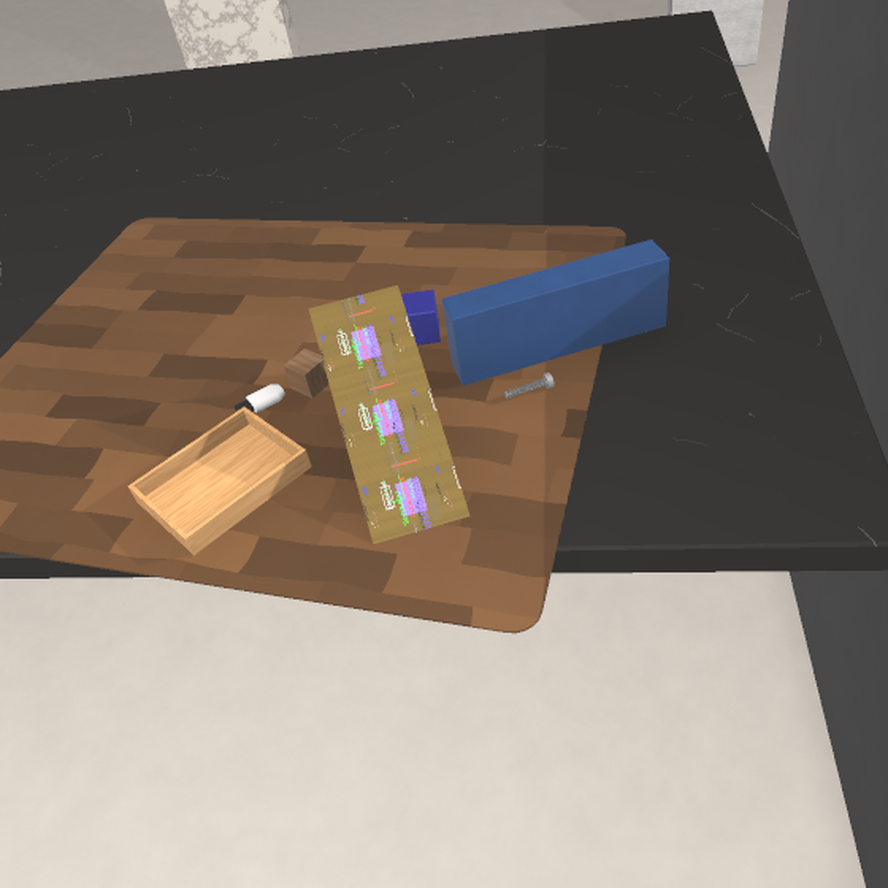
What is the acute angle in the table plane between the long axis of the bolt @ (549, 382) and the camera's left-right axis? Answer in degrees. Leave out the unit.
19

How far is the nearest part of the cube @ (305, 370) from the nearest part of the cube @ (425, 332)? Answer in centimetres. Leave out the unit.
6.5

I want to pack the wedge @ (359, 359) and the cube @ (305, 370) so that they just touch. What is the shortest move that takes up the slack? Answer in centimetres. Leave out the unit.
1.7

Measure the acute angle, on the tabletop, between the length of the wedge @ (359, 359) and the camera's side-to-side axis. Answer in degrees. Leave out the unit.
75

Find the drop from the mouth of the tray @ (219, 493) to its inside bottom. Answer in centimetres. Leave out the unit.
1.5

